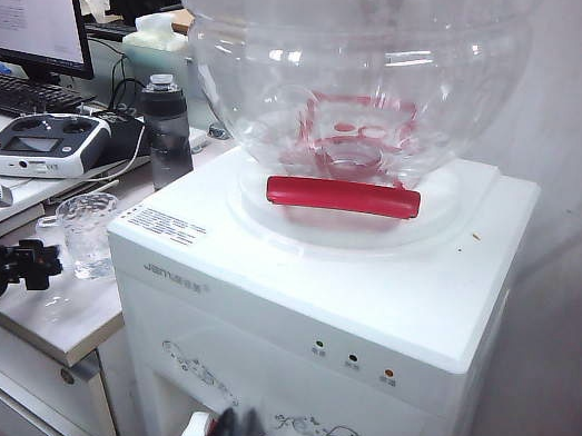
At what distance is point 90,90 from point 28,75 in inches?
6.18

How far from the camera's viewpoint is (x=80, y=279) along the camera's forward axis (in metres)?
0.68

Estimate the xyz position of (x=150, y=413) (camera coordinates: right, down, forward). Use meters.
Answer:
(-0.144, 0.200, 0.520)

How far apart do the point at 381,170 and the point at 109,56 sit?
3.124 feet

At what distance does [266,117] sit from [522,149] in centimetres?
31.0

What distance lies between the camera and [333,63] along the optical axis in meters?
0.29

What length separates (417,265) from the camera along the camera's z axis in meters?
0.37

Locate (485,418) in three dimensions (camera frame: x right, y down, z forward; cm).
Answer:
(26.5, 27.4, 69.9)

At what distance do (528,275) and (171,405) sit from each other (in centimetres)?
40.9

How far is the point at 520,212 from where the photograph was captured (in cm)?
44.2

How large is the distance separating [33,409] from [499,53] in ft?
2.47

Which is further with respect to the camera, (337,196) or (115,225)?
(115,225)

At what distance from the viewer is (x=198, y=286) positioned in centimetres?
38.3

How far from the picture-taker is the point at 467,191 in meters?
0.46

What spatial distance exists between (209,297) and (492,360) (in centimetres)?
43.4

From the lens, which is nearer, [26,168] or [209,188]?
[209,188]

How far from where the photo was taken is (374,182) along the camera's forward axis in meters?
0.36

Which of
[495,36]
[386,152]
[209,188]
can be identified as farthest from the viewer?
[209,188]

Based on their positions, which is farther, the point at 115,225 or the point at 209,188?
the point at 209,188

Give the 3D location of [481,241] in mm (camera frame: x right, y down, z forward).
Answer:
(149, 19, 400)

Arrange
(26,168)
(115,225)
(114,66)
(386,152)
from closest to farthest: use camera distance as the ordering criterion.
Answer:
1. (386,152)
2. (115,225)
3. (26,168)
4. (114,66)

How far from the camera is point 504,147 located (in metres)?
0.53

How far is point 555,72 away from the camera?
0.47 metres
